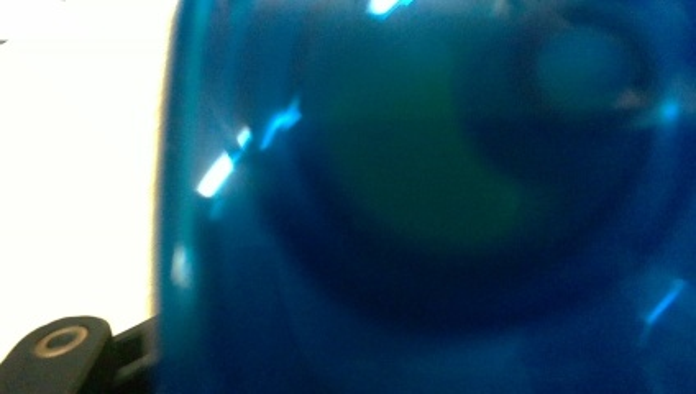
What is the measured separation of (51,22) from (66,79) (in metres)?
0.044

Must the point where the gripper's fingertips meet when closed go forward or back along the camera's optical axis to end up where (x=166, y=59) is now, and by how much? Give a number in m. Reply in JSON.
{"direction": "forward", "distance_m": 0.099}

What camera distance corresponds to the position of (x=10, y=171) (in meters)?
0.200

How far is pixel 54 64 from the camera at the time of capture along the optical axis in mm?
216

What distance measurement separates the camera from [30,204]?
195mm

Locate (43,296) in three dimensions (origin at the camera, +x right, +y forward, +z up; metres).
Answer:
(-0.158, 0.184, -0.051)

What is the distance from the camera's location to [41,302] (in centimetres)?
18.3

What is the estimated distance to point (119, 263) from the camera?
0.186 m

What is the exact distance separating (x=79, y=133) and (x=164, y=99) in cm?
5.4

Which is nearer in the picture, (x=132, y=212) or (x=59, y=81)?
(x=132, y=212)

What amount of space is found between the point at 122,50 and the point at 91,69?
0.022 metres

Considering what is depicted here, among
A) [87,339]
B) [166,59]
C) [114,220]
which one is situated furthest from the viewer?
[166,59]

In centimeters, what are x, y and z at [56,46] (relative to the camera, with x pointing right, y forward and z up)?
(-18.0, 21.9, 9.3)

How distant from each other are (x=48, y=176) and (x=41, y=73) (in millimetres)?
68

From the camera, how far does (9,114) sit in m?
0.209

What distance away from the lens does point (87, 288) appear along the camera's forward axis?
0.602ft

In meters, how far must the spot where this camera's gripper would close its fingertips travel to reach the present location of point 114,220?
0.157

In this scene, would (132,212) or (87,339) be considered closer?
(87,339)

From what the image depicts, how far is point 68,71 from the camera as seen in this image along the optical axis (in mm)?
214

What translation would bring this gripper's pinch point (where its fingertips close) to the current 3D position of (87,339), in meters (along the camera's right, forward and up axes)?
(-0.050, -0.058, -0.015)

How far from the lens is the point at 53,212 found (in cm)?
19.4

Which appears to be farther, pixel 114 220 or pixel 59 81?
pixel 59 81

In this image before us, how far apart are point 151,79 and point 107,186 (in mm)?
68

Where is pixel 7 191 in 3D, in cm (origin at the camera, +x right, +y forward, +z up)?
(-19.0, 19.8, 0.3)

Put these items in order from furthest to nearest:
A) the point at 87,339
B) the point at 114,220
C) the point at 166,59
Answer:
the point at 166,59
the point at 114,220
the point at 87,339
